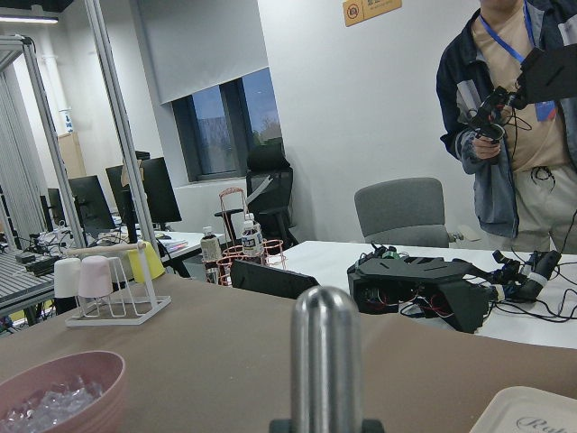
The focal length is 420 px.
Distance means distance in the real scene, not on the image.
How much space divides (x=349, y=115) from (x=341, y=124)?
0.305ft

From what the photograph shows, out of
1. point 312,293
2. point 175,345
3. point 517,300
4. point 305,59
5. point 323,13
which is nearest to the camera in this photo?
point 312,293

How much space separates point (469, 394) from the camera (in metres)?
0.529

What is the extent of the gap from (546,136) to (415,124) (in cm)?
121.9

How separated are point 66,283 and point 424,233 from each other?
1.608 m

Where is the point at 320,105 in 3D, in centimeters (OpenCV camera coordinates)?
(21.5, -76.0, 290.6)

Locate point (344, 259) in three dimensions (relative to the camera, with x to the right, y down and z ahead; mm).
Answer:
(194, 156, 1467)

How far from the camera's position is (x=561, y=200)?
1357 mm

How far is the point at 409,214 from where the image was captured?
2.094 m

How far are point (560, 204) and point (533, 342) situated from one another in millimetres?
755

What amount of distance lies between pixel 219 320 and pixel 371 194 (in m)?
1.383

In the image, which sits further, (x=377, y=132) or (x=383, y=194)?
(x=377, y=132)

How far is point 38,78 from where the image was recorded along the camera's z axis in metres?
1.585

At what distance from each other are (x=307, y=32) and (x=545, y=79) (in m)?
2.100

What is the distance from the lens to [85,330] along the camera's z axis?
0.980 m

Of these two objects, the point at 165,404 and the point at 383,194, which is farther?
the point at 383,194

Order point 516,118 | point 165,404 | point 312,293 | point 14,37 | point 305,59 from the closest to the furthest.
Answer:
point 312,293 → point 165,404 → point 516,118 → point 14,37 → point 305,59

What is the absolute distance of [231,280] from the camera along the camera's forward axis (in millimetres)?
1206

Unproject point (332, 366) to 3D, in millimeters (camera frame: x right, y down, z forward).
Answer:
(11, 39, 108)

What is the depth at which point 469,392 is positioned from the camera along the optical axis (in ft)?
1.750

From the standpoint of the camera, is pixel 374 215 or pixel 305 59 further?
pixel 305 59

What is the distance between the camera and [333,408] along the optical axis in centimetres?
10.5

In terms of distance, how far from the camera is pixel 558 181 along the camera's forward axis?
53.11 inches
